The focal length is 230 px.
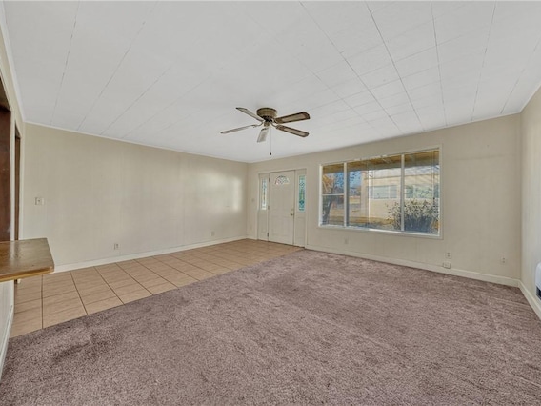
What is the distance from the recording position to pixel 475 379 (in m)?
1.55

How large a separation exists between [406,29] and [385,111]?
5.32 feet

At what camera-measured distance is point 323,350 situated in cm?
193

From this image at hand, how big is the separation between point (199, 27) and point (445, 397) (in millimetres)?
3082

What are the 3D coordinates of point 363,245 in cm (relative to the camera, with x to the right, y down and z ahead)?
(208, 94, 495)

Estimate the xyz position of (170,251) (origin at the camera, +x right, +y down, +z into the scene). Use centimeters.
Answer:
(-239, 116, 569)

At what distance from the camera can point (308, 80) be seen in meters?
2.39

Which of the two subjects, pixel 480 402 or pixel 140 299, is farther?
pixel 140 299

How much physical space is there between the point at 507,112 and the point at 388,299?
130 inches

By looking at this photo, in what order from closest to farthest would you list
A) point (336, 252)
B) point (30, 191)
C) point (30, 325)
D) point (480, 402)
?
1. point (480, 402)
2. point (30, 325)
3. point (30, 191)
4. point (336, 252)

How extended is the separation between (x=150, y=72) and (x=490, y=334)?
419 centimetres

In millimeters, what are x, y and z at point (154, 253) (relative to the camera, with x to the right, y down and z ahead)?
(-2623, 1145, 5437)

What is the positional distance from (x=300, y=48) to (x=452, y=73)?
5.28 feet

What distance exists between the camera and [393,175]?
454cm

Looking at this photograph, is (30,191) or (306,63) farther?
(30,191)

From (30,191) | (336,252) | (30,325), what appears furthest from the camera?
(336,252)

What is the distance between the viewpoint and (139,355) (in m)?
1.94

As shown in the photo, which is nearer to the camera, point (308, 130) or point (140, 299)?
point (140, 299)

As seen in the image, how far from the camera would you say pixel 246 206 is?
762cm

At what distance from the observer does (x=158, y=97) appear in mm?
2910

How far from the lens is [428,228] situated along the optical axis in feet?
13.4

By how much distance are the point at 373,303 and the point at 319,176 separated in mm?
3617

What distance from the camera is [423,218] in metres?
4.15
